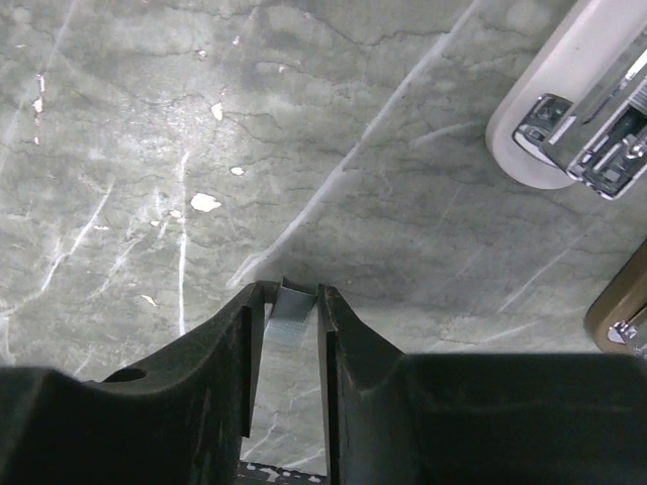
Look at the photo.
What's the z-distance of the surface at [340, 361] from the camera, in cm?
8.4 cm.

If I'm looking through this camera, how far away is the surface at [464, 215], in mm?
135 mm.

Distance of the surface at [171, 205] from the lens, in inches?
5.3 in.

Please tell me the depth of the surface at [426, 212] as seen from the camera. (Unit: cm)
13.5 cm.

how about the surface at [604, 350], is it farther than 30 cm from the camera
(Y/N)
N.

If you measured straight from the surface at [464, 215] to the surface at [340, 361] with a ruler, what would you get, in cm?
7.2 cm.

